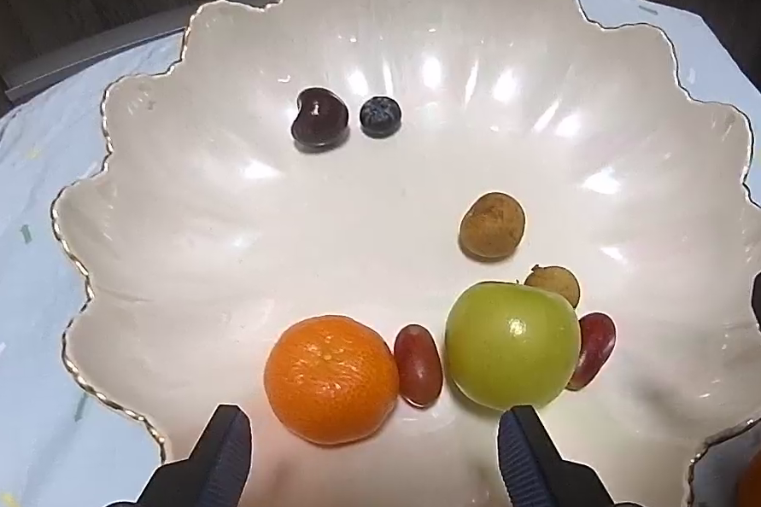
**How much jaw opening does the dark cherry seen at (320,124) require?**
2.6 centimeters

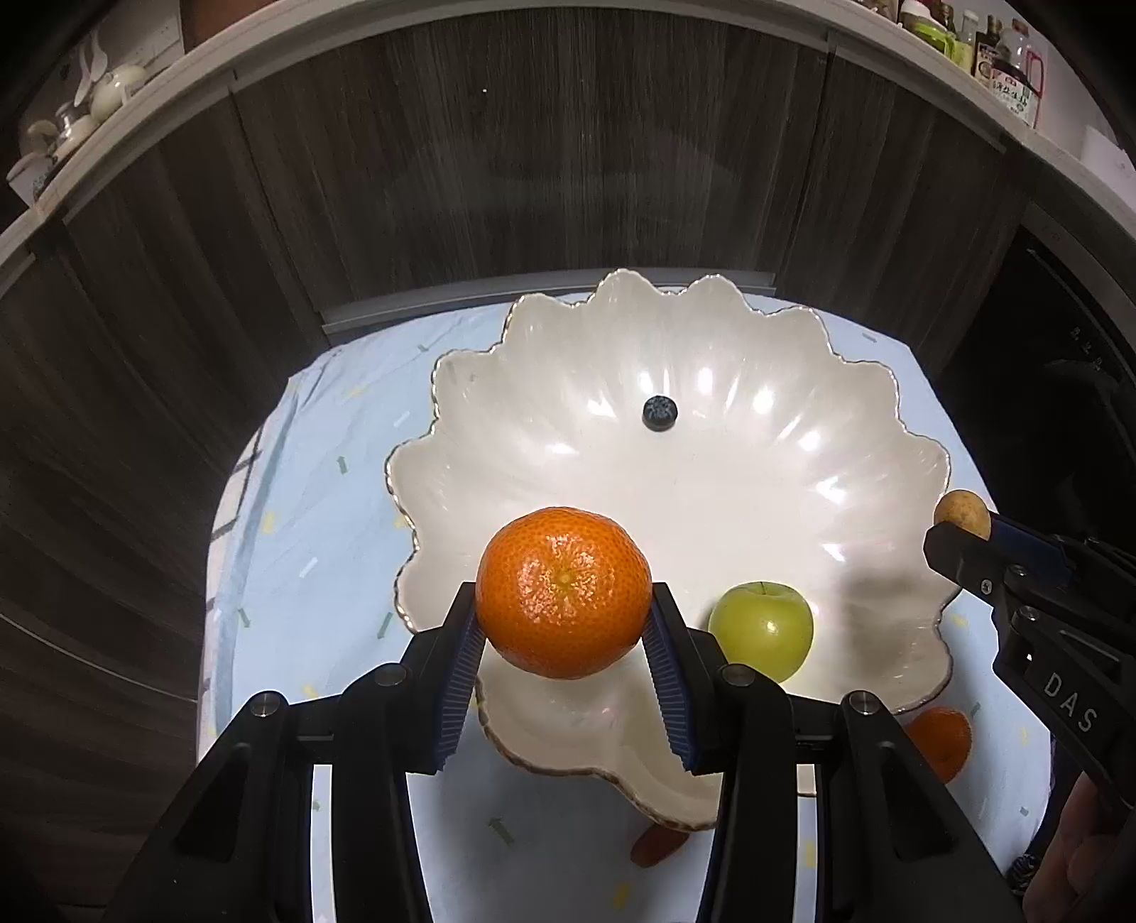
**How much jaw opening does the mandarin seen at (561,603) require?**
4.1 centimeters

